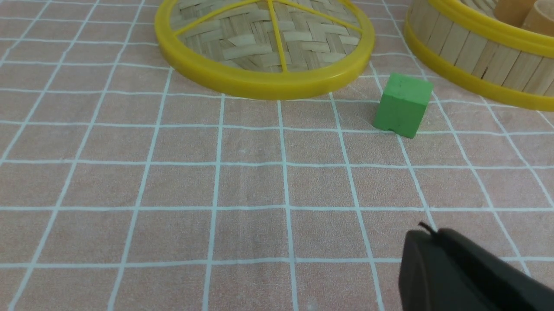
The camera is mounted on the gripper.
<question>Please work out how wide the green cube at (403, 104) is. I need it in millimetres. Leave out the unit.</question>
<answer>35</answer>
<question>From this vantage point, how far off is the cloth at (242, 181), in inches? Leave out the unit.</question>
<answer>10.7</answer>
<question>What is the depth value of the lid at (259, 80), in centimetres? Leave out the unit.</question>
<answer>32.9</answer>
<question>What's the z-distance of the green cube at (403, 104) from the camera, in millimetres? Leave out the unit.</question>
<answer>303</answer>
